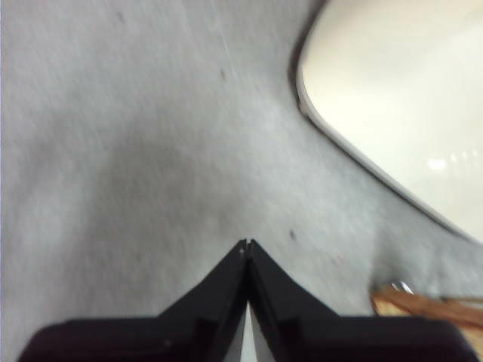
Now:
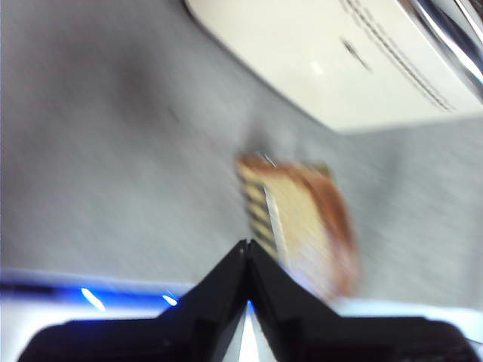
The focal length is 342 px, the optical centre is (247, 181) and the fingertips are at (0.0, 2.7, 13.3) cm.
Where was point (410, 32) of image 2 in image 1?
out of view
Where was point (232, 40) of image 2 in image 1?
[351, 137]
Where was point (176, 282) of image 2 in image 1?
out of view
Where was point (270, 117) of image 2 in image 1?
[401, 230]
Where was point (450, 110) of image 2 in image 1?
out of view
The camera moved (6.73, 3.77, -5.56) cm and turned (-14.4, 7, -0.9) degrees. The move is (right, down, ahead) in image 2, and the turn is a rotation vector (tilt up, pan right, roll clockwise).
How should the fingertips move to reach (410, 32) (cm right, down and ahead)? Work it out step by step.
Same point in image 1: out of view, so can't triangulate
Estimated depth ≈ 20.7 cm
Right of the camera = (x - centre x) * depth / focal length = (410 - 247) * 20.7 / 342 = 9.9 cm
Down from the camera = (y - centre y) * depth / focal length = (32 - 181) * 20.7 / 342 = -9.0 cm
Offset = (right, down, depth) - fingertips = (9.9, -9.0, 20.7) - (0.0, 2.7, 13.3) = (9.9, -11.7, 7.4) cm
Would the fingertips close on that exact spot? no
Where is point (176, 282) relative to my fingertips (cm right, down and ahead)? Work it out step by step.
Same point in image 1: out of view, so can't triangulate
Estimated depth ≈ 30.8 cm
Right of the camera = (x - centre x) * depth / focal length = (176 - 247) * 30.8 / 342 = -6.4 cm
Down from the camera = (y - centre y) * depth / focal length = (282 - 181) * 30.8 / 342 = 9.1 cm
Offset = (right, down, depth) - fingertips = (-6.4, 9.1, 30.8) - (0.0, 2.7, 13.3) = (-6.4, 6.4, 17.5) cm
Would the fingertips close on that exact spot? no
